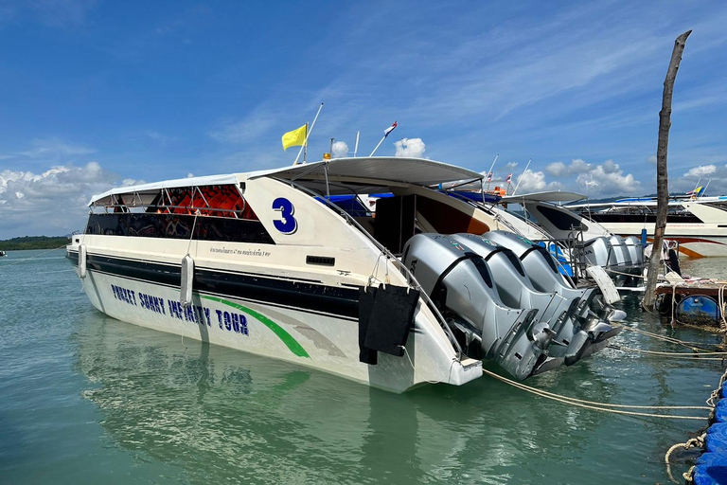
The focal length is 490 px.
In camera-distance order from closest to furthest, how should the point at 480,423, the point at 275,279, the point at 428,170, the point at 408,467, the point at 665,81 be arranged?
the point at 408,467, the point at 480,423, the point at 275,279, the point at 428,170, the point at 665,81

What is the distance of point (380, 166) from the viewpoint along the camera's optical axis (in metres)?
6.96

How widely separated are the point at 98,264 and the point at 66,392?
456 cm

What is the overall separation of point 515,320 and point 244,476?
2.98 meters

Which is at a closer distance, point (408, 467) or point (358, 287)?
point (408, 467)

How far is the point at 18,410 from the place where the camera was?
5.60 meters

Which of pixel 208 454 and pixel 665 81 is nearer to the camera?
pixel 208 454

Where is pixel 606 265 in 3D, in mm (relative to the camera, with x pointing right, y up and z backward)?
(7141, -682, -14320)

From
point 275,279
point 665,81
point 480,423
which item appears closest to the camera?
point 480,423

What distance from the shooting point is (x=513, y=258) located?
19.9ft

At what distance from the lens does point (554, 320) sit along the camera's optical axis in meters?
5.75

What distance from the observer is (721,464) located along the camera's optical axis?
11.3 ft

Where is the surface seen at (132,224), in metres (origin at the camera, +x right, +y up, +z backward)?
(-4.39, 0.33, -9.23)

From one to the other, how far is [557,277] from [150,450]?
5157mm

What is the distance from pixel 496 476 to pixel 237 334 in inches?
168

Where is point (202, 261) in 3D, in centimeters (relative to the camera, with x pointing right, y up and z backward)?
(-242, -29, -729)

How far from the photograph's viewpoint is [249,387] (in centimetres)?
595

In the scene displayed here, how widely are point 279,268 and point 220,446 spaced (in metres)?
2.37

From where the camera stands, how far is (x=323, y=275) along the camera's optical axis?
5.78 metres

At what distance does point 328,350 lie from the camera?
19.3ft

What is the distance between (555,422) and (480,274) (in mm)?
1655

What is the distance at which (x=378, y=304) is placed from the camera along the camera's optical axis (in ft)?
17.0

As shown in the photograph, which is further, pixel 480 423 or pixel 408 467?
pixel 480 423
